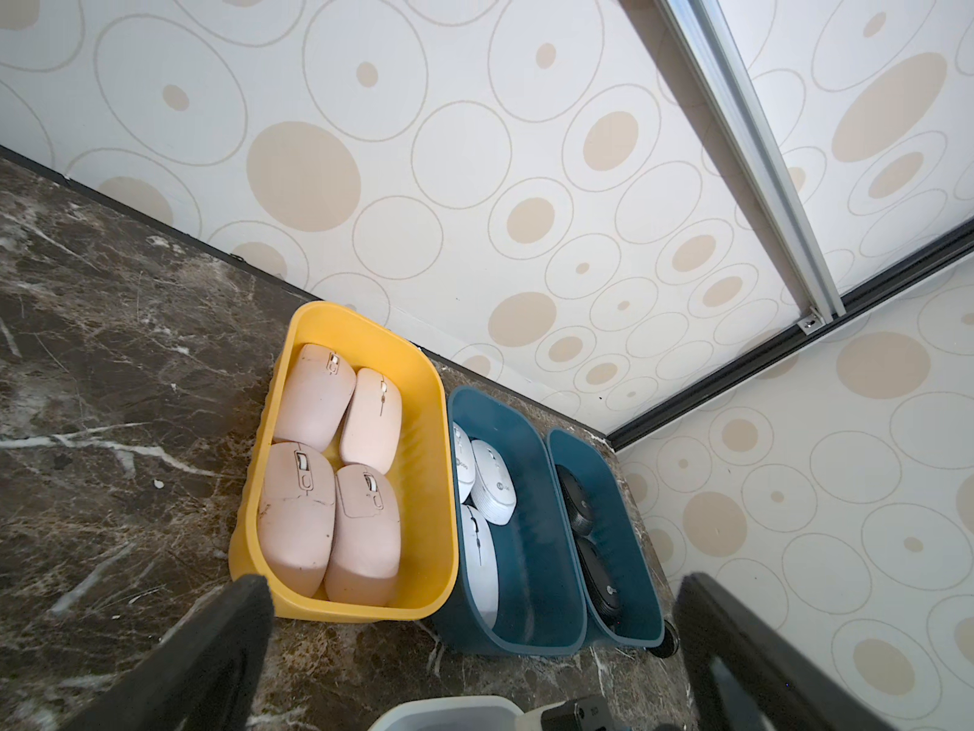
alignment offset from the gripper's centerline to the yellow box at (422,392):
Left: 5.2 cm; down: 13.5 cm.
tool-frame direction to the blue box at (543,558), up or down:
Down.
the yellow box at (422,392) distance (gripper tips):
34.9 cm.
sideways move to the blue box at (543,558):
Right: 8.1 cm.
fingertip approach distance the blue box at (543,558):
25.0 cm.
